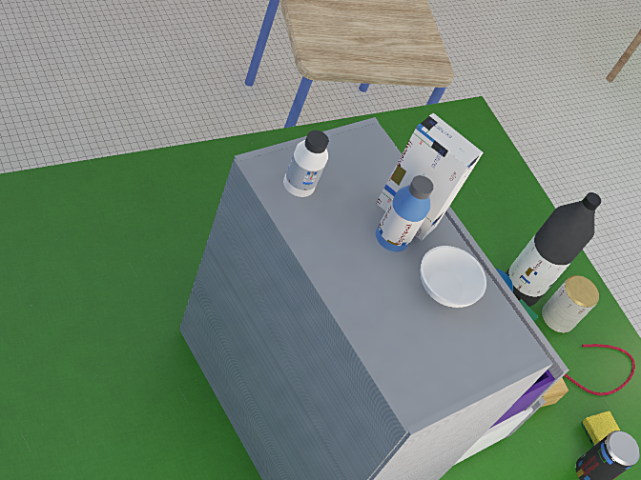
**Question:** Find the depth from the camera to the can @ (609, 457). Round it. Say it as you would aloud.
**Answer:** five feet

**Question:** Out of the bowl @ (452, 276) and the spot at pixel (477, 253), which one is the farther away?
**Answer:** the spot at pixel (477, 253)

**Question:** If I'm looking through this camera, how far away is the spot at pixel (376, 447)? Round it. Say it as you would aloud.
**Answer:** four feet

